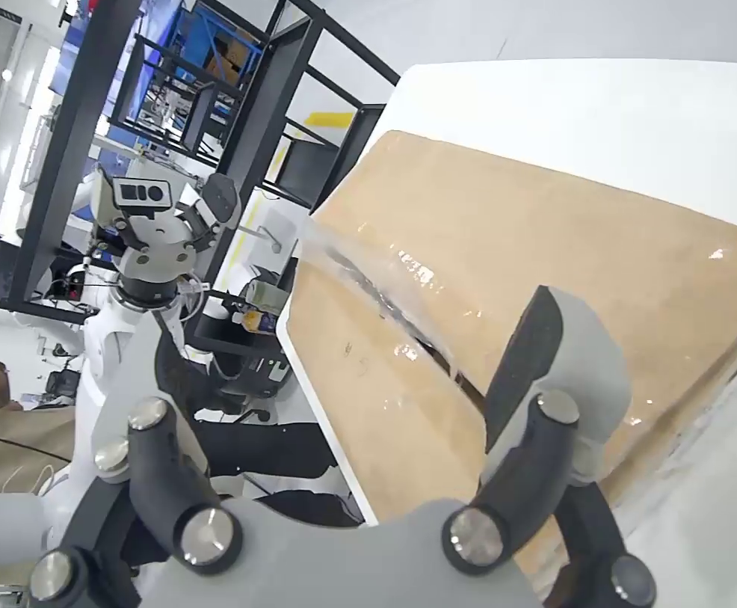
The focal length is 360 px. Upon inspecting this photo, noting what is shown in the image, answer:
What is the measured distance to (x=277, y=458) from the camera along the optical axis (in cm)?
90.3

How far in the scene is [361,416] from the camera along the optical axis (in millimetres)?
288

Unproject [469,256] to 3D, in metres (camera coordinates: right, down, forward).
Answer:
(0.066, -0.029, 0.234)

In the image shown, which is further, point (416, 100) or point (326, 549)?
point (416, 100)

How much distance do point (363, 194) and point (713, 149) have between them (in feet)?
0.962

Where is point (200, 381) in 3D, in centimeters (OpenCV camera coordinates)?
(-64.0, 30.7, 140.0)

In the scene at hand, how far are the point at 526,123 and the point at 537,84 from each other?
0.180ft

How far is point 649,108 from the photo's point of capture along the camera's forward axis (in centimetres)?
31.1

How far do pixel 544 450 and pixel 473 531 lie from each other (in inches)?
0.81

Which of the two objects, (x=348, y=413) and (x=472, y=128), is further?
(x=472, y=128)

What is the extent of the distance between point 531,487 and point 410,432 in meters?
0.184

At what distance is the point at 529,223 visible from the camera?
212 millimetres

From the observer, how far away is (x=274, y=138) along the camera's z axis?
747 millimetres

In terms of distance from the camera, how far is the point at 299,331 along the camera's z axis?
38.3 cm

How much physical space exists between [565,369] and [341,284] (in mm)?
275

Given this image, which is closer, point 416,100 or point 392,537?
point 392,537

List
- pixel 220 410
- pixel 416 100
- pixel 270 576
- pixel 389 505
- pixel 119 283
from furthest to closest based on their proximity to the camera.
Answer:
pixel 220 410 → pixel 416 100 → pixel 119 283 → pixel 389 505 → pixel 270 576

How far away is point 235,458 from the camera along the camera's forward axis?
2.824 ft

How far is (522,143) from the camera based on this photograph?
1.356ft

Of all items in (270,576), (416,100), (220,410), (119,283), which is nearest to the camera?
(270,576)

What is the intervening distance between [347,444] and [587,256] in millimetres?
216

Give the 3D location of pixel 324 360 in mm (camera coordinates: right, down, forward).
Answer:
(-40, 54, 340)

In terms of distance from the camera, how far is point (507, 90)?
0.449 m
